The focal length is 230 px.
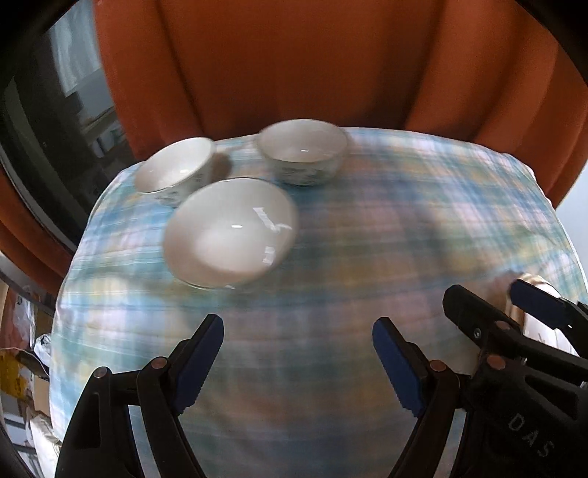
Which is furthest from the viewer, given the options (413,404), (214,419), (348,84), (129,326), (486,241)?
(348,84)

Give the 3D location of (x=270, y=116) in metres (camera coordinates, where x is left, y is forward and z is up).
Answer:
(0.050, 0.374, 0.271)

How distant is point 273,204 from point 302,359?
5.72 inches

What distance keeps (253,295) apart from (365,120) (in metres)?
0.401

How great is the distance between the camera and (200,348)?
0.085m

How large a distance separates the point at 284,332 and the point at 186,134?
40.8 cm

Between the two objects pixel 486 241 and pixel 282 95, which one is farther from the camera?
pixel 282 95

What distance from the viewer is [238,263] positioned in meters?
0.229

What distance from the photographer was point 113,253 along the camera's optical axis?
0.851 ft

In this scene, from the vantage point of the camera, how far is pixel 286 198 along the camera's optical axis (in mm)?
199

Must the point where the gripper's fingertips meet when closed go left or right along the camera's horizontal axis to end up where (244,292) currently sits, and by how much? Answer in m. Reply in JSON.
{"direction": "left", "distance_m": 0.053}

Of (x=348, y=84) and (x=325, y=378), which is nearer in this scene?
(x=325, y=378)

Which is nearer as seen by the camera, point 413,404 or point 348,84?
point 413,404

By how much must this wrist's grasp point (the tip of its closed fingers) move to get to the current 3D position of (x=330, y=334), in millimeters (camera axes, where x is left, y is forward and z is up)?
(-32, 73, -38)

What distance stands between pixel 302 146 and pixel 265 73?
0.164 metres

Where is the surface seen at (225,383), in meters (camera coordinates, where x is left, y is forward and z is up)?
(0.065, 0.179, -0.117)

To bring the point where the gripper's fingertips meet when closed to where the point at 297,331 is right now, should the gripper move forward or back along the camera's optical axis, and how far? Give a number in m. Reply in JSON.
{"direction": "forward", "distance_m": 0.075}

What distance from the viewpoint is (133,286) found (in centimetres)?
22.9

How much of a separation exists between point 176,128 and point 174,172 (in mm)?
140

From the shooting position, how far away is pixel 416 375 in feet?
0.218

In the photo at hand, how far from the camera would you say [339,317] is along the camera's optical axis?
21.2 centimetres

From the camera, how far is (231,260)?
8.99 inches

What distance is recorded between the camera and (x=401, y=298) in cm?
21.8

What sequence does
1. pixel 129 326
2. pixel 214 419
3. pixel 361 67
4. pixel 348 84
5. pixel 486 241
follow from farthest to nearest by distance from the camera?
1. pixel 348 84
2. pixel 361 67
3. pixel 486 241
4. pixel 129 326
5. pixel 214 419

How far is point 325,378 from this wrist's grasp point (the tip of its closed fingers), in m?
0.093

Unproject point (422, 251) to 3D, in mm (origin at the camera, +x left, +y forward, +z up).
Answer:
(-156, 248, 7)

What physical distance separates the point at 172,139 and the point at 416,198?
46.5 centimetres
